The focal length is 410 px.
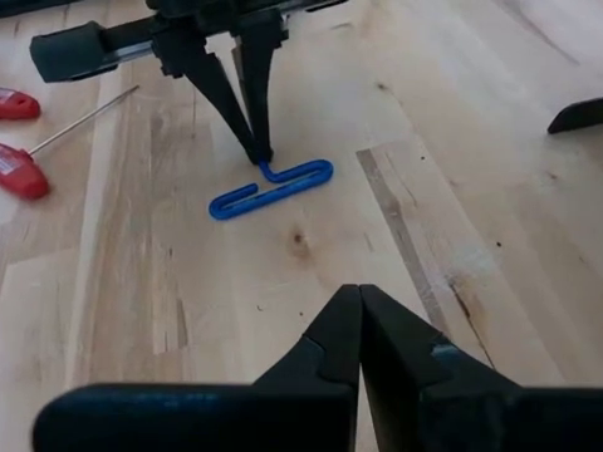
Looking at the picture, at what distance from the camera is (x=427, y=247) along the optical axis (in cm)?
21.4

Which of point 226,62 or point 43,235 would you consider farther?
point 226,62

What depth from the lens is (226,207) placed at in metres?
0.25

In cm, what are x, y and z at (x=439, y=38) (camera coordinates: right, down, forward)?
(11.3, -15.3, 32.4)

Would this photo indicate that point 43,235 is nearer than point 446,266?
No

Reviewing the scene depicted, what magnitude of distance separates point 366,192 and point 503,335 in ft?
0.35

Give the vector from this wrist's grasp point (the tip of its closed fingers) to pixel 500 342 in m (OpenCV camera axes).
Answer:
(0.076, 0.034, 0.072)

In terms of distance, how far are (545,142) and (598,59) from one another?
102 millimetres

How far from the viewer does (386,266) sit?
0.21 meters

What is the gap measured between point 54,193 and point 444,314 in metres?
0.26

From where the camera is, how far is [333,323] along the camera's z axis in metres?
0.08

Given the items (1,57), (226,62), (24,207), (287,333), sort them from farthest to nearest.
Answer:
(1,57) → (226,62) → (24,207) → (287,333)

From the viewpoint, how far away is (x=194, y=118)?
0.31 meters

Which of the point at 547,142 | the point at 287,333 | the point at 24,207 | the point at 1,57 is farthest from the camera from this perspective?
the point at 1,57

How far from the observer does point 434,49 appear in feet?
1.04

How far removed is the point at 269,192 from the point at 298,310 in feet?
0.26

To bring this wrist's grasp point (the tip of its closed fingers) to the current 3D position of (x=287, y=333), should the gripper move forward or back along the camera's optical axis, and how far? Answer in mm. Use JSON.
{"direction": "forward", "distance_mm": 90}

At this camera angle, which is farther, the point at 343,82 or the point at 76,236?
the point at 343,82

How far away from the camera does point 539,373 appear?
170 mm

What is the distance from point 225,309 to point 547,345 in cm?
15.4

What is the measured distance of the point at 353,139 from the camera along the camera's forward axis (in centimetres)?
26.9

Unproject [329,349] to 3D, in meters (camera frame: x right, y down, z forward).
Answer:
(0.005, 0.021, 0.067)

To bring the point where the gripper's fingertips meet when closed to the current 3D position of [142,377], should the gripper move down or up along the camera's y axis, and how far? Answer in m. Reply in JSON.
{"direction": "down", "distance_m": 0.054}

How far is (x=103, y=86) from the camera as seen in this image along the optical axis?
1.152 feet

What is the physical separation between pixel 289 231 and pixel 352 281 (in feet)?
0.16

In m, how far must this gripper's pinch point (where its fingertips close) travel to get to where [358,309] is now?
0.02

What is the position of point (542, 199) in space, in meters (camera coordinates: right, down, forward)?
(0.136, -0.015, 0.221)
